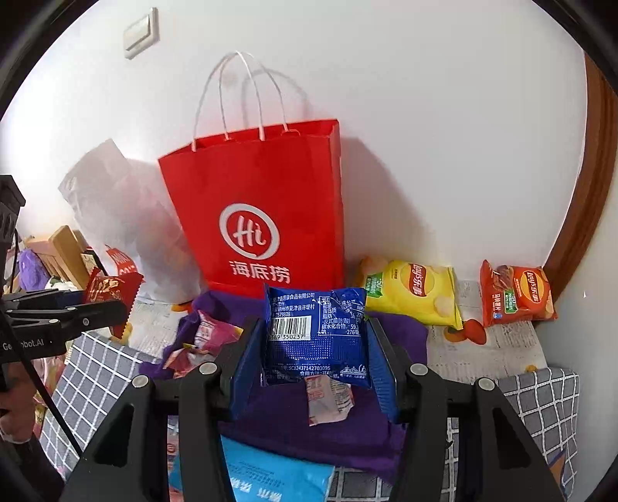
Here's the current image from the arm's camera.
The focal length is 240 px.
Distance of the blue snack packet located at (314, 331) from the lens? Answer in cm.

The distance between the lens and the blue snack packet located at (314, 331) is 11.0 cm.

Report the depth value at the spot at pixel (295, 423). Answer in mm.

The distance between the lens and the spot at pixel (295, 423) is 234 mm.

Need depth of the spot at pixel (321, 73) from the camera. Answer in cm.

The spot at pixel (321, 73) lies at roughly 23.7 cm from the camera.

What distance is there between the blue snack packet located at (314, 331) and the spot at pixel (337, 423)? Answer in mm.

Taking depth into account, the blue snack packet located at (314, 331) and the spot at pixel (337, 423) are 196 mm apart.

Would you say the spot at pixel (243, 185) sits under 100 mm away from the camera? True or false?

false

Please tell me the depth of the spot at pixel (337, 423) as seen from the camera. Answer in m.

The distance from the camera to the spot at pixel (337, 423) is 0.229 m.

